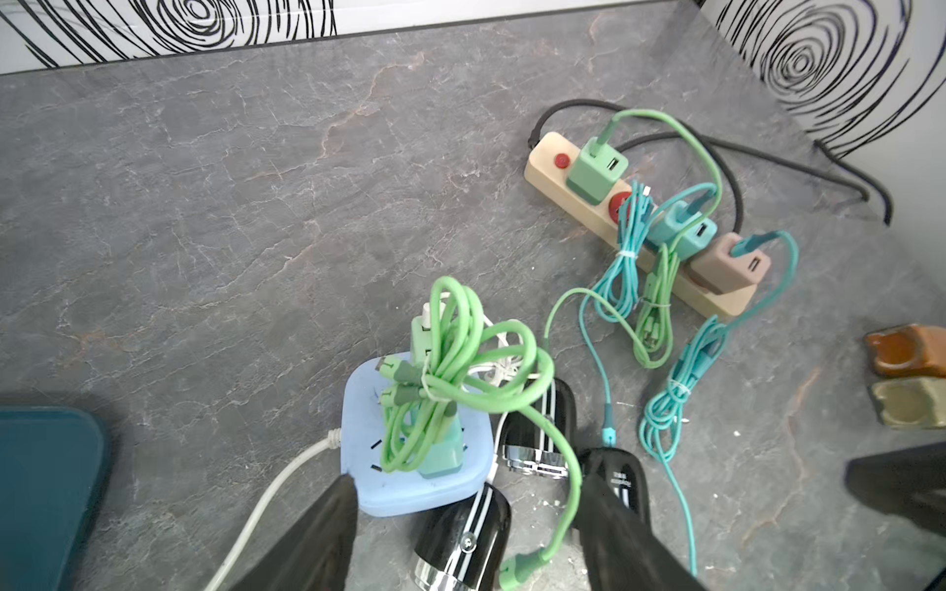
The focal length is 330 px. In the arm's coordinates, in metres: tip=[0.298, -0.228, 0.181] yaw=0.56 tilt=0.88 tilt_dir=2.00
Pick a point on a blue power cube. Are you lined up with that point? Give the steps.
Blue power cube: at (414, 491)
Where the gripper would land if lowered straight down: (442, 468)
Offset right in the image ≈ -0.015 m
Offset up in the image ≈ -0.012 m
Image right, in the arm's axes = (cos(yaw), sin(yaw)) = (cos(0.56), sin(0.56)) = (0.847, 0.531)
Image up, in the arm's axes = (-sin(yaw), cos(yaw)) = (-0.531, 0.847)
Move = offset right × image right + offset up × image up = -0.015 × (0.847, 0.531) + (-0.012) × (-0.531, 0.847) = (-0.006, -0.018) m
New position = tip + move = (0.298, -0.228) + (-0.006, -0.018) = (0.292, -0.246) m
Length of the move = √((-0.006)² + (-0.018)²) = 0.019 m
Lined up (within 0.02 m)? 0.019 < 0.02, so yes
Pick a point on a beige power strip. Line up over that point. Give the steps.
Beige power strip: at (542, 169)
Where the gripper would land if lowered straight down: (442, 468)
Offset right in the image ≈ 0.100 m
Offset up in the image ≈ 0.259 m
Image right, in the arm's axes = (cos(yaw), sin(yaw)) = (cos(0.56), sin(0.56)) = (0.847, 0.531)
Image up, in the arm's axes = (-sin(yaw), cos(yaw)) = (-0.531, 0.847)
Move = offset right × image right + offset up × image up = 0.100 × (0.847, 0.531) + 0.259 × (-0.531, 0.847) = (-0.053, 0.272) m
New position = tip + move = (0.298, -0.228) + (-0.053, 0.272) = (0.245, 0.044) m
Length of the move = √((-0.053)² + 0.272²) = 0.277 m
Already lined up (within 0.02 m)? 0.277 ≥ 0.02, so no
